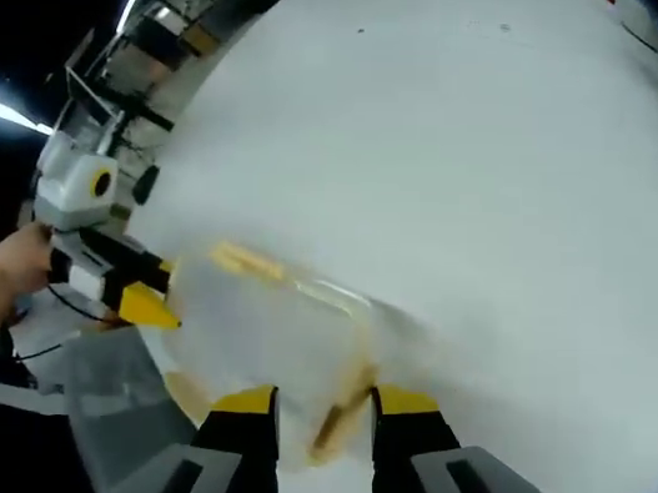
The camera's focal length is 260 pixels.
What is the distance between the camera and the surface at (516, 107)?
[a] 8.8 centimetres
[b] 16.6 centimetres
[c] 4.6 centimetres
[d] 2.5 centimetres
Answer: [b] 16.6 centimetres
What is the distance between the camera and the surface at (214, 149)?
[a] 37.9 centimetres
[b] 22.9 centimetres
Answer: [a] 37.9 centimetres
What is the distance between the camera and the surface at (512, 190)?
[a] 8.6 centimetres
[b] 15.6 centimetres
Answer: [b] 15.6 centimetres
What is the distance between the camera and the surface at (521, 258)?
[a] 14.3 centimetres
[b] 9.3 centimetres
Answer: [a] 14.3 centimetres
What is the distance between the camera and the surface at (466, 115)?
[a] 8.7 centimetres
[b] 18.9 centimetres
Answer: [b] 18.9 centimetres
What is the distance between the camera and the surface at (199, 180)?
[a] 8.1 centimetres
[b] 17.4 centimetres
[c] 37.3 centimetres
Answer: [c] 37.3 centimetres
